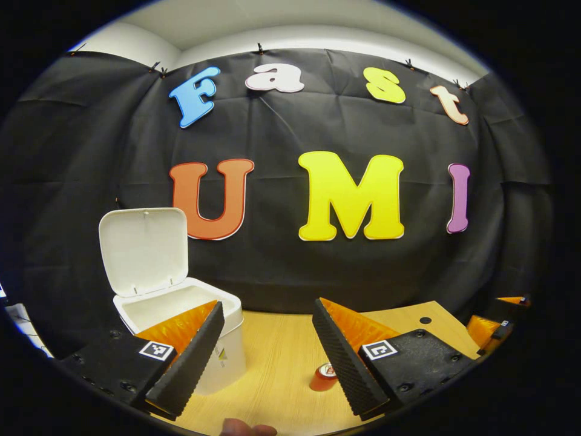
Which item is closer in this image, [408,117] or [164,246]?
[164,246]

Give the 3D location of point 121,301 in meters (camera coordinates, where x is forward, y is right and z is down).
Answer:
(0.226, -0.313, 0.177)

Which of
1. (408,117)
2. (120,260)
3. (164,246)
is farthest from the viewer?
(408,117)

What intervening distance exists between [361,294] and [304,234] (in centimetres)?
33.0

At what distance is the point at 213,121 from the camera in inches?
24.21

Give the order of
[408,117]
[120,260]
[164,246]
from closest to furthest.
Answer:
[120,260]
[164,246]
[408,117]

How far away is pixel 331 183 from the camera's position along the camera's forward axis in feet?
1.953

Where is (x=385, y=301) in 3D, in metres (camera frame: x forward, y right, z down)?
(0.622, 0.374, 0.358)

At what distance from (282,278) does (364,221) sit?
1.128 feet

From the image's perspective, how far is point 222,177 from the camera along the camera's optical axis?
62.0cm

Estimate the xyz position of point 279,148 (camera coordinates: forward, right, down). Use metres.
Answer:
(0.609, -0.032, -0.265)

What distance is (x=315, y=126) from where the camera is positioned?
601 mm

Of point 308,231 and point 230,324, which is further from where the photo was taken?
point 308,231

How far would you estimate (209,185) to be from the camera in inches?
24.45

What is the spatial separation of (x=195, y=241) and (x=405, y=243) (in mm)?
735

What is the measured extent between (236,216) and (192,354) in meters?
0.575

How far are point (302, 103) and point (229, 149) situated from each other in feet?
1.096

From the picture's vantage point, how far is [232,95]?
0.610 m

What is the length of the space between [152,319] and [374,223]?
0.684 meters

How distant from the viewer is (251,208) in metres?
0.615

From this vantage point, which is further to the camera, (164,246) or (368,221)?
(368,221)

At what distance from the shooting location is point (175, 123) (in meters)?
0.619

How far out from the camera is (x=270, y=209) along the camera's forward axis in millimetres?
612
